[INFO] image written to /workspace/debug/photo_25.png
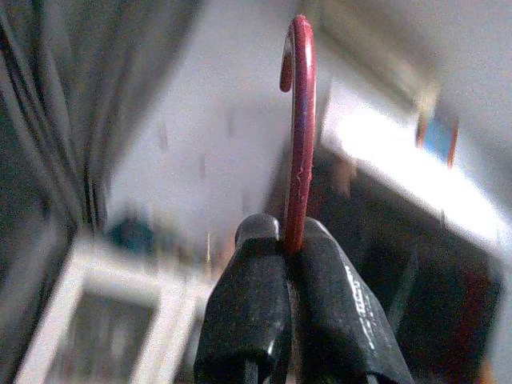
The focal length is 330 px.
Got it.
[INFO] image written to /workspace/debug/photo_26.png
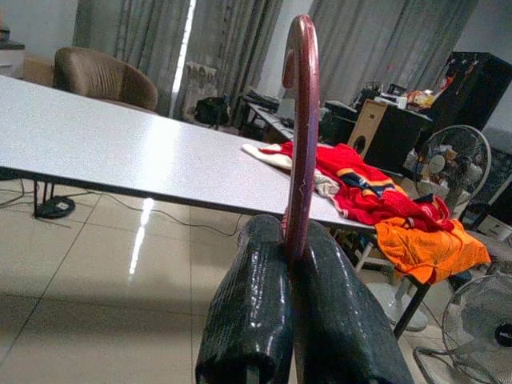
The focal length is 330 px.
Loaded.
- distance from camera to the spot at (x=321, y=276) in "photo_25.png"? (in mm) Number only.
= 64
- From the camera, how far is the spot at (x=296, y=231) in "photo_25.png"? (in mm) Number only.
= 73
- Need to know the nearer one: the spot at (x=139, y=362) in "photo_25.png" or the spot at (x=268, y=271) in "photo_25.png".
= spot at (x=268, y=271) in "photo_25.png"
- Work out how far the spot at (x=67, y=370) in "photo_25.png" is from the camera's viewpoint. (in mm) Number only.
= 913
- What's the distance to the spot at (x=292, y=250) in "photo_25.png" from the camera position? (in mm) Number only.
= 72
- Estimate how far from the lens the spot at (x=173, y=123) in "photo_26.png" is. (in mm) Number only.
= 1214
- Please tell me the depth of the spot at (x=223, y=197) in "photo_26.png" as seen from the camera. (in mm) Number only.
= 748
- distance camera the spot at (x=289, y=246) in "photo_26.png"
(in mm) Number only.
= 72
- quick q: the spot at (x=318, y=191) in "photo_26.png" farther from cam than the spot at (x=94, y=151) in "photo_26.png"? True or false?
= true
